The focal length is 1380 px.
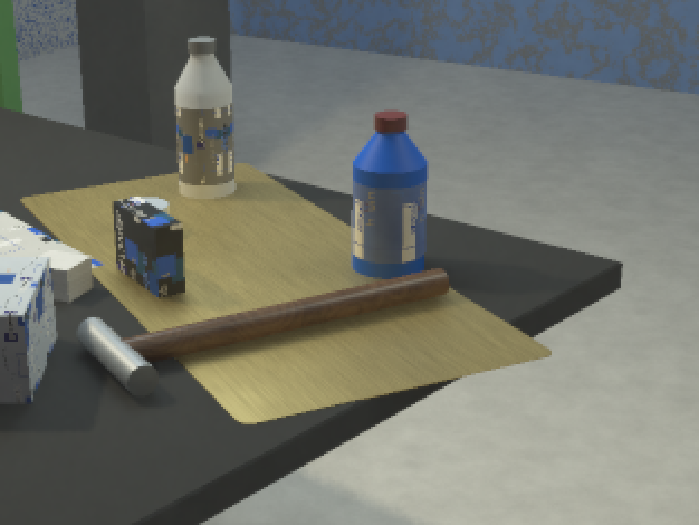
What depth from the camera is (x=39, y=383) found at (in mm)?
1081

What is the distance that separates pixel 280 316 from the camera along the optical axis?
3.813ft

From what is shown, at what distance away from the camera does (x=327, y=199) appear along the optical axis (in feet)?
4.986

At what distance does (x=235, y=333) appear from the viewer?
114.1 cm

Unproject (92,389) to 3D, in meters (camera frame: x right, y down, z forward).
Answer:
(-0.203, 0.101, 1.075)

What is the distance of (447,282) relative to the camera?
1244mm

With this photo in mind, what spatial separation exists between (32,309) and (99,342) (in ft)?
0.225

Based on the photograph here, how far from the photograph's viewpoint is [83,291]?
49.75 inches

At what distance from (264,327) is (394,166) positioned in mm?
209

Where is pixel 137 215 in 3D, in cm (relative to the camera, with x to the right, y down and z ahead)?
(-19.5, -4.4, 125.8)

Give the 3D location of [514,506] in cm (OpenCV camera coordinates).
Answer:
(25.0, 37.0, 210.8)

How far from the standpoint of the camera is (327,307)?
118.4cm

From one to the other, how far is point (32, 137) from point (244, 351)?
741mm

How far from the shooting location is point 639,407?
7.948 ft

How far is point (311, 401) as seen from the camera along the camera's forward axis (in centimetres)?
105.8
